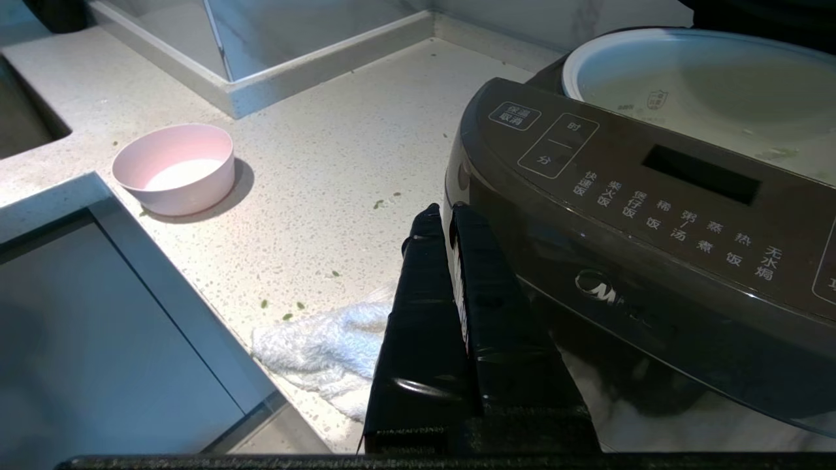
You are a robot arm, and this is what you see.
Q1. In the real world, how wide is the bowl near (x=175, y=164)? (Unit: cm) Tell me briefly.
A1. My estimate is 11.5 centimetres.

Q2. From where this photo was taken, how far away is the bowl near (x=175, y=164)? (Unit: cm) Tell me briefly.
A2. About 48.4 centimetres.

